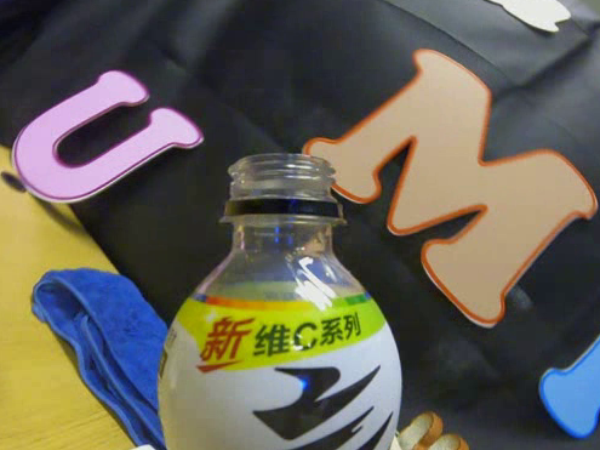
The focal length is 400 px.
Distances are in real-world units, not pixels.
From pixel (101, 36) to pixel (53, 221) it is 53.6 centimeters.
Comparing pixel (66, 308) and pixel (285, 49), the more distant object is pixel (285, 49).
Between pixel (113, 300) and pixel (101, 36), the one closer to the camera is pixel (113, 300).
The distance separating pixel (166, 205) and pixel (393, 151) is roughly 38.1 centimeters.
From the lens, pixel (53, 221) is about 58.1 centimeters away.
